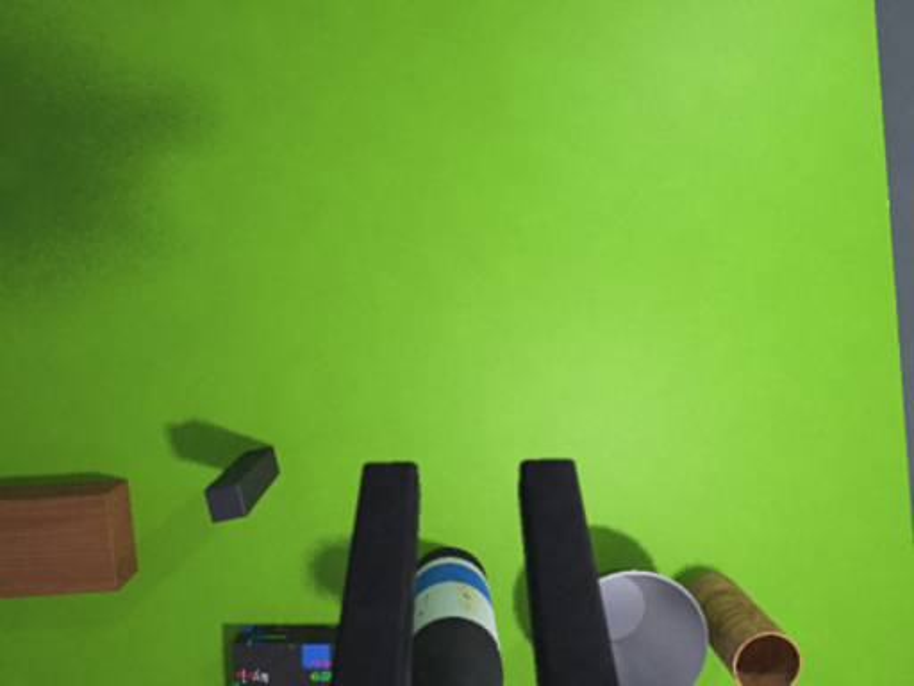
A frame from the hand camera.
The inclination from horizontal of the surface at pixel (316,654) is 1°.
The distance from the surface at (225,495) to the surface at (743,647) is 32.2cm.
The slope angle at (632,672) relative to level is 60°.
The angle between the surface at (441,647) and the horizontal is 65°.
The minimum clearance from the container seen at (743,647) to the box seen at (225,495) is 27.4cm.
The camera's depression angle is 83°.
